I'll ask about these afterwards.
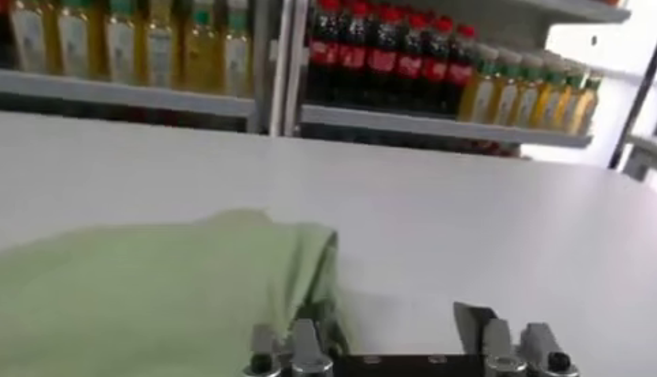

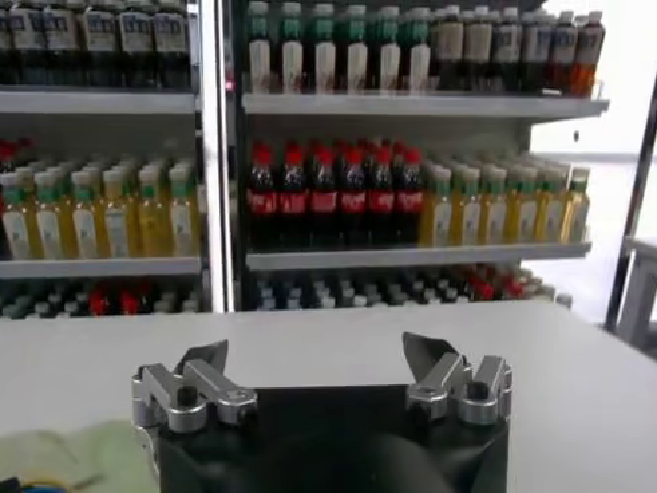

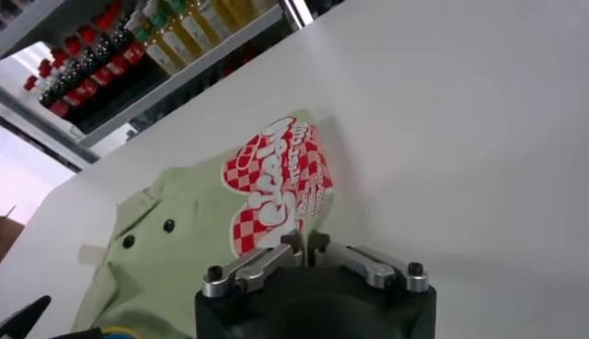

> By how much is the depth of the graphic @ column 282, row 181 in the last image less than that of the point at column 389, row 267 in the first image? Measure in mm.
86 millimeters
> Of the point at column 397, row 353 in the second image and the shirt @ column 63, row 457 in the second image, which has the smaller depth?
The shirt @ column 63, row 457 in the second image
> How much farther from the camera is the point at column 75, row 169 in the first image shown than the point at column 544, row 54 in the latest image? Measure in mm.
177 millimeters
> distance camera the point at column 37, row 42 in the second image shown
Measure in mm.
892 millimeters
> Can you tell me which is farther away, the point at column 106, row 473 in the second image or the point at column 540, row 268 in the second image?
The point at column 540, row 268 in the second image
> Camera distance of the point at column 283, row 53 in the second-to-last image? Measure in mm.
977 millimeters
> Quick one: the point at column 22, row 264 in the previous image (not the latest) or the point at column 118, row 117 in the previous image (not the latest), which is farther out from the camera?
The point at column 118, row 117 in the previous image (not the latest)
